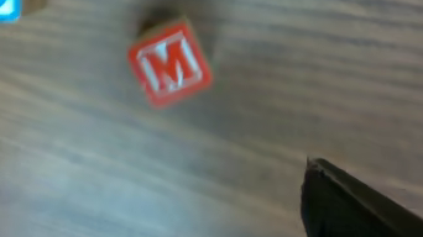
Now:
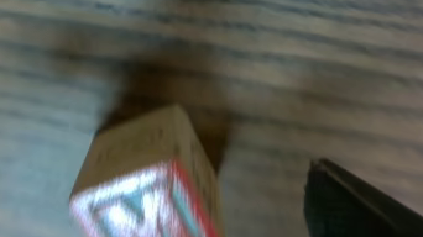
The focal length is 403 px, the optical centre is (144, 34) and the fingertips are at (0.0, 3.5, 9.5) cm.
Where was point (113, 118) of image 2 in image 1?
[145, 25]
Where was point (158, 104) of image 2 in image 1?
[173, 15]
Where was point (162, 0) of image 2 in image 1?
out of view
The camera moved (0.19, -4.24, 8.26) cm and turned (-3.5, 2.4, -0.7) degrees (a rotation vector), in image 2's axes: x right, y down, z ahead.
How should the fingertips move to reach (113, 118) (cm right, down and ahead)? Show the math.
Match in image 1: (145, 25)
Lens distortion: small
Without the rotation = (145, 25) rotated by (3.5, -2.4, 0.7) degrees = (128, 0)
Shift in y = 0 - 118 = -118 px
Pixels from centre = 0 - 34 = -34 px
Depth = (focal length * move down - pixels from centre * move ahead) / shift = (403 * (-4.24) - (-34) * 8.26) / (-118) = (-1708.72 - (-280.84)) / (-118) = -1427.88 / (-118) = 12.1 cm
Right of the camera = (x - centre x) * depth / focal length = (113 - 144) * 12.1 / 403 = -0.9 cm
Down from the camera = (y - centre y) * depth / focal length = (118 - 34) * 12.1 / 403 = 2.5 cm
From the fingertips = (right, down, depth) - fingertips = (-0.9, 2.5, 12.1) - (0.0, 3.5, 9.5) = (-0.9, -1.0, 2.6) cm
Between the fingers? no
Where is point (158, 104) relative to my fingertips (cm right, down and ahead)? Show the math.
Match in image 1: (173, 15)
Lens distortion: small
Without the rotation = (173, 15) rotated by (3.5, -2.4, 0.7) degrees = (157, -9)
Shift in y = -9 - 104 = -113 px
Pixels from centre = -9 - 34 = -43 px
Depth = (focal length * move down - pixels from centre * move ahead) / shift = (403 * (-4.24) - (-43) * 8.26) / (-113) = (-1708.72 - (-355.18)) / (-113) = -1353.54 / (-113) = 12.0 cm
Right of the camera = (x - centre x) * depth / focal length = (158 - 144) * 12.0 / 403 = 0.4 cm
Down from the camera = (y - centre y) * depth / focal length = (104 - 34) * 12.0 / 403 = 2.1 cm
From the fingertips = (right, down, depth) - fingertips = (0.4, 2.1, 12.0) - (0.0, 3.5, 9.5) = (0.4, -1.4, 2.5) cm
Between the fingers? no
